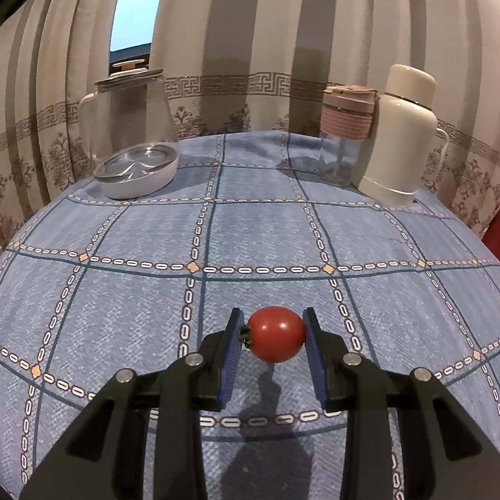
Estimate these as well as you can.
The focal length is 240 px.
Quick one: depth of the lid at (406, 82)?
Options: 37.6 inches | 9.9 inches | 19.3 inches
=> 9.9 inches
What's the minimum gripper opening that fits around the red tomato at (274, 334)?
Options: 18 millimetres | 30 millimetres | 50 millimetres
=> 30 millimetres
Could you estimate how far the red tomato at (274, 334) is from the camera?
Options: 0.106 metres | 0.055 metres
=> 0.106 metres
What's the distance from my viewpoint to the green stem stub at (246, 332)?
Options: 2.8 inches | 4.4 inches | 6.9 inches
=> 4.4 inches
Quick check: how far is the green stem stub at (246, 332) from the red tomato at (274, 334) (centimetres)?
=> 1.5 centimetres
